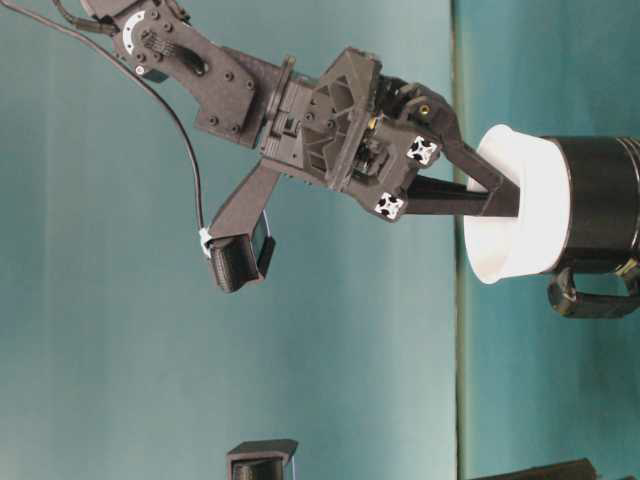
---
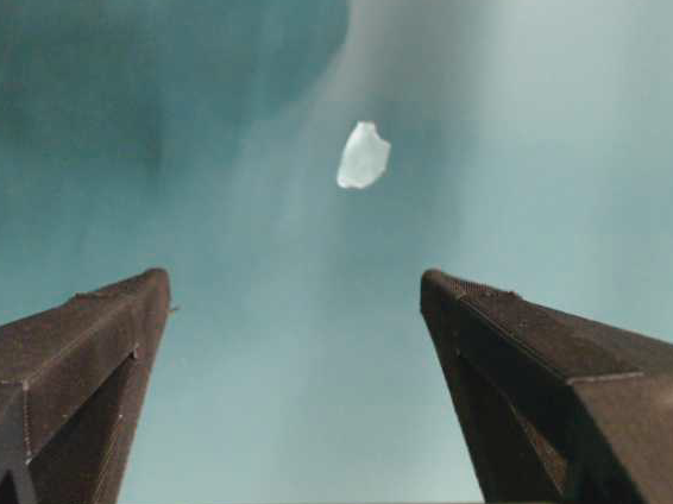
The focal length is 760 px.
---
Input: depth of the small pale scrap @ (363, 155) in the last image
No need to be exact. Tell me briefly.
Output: Roughly 20 centimeters.
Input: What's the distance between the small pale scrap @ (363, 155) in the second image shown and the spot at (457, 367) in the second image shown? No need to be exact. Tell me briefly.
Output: Roughly 7 centimeters.
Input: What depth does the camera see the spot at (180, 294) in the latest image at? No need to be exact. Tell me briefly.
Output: About 19 centimeters from the camera.
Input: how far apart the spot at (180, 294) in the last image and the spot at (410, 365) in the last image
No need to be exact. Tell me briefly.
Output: Close to 6 centimeters.
